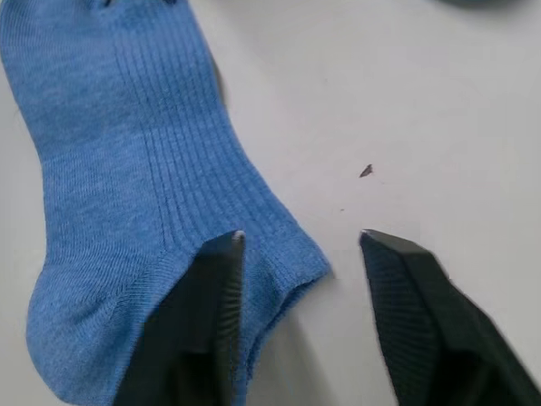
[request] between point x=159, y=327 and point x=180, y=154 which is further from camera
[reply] point x=180, y=154
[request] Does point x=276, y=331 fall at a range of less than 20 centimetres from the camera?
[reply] yes
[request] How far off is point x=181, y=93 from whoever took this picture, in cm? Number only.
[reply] 14.9
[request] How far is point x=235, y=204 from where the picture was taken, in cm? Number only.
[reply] 12.9
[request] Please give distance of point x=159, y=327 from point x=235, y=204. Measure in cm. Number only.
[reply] 7.0
